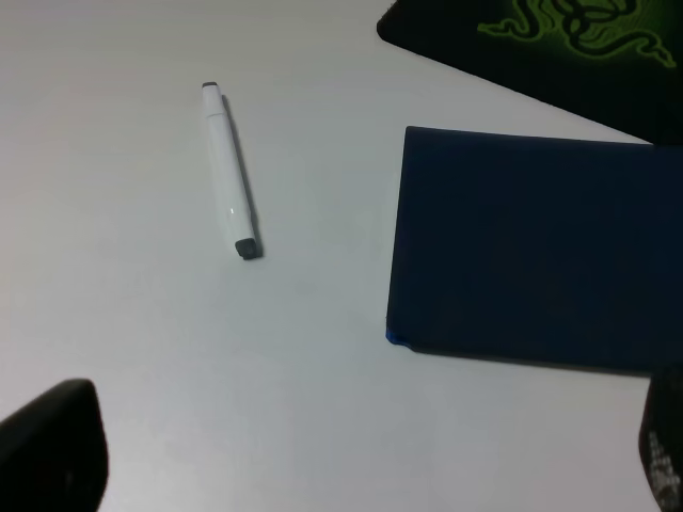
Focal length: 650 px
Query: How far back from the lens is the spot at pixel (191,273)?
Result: about 40.1cm
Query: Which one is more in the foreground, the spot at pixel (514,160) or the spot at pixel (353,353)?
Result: the spot at pixel (353,353)
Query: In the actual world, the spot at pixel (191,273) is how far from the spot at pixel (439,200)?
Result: about 16.4cm
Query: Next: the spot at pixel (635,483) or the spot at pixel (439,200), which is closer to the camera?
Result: the spot at pixel (635,483)
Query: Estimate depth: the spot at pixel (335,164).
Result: about 44.1cm
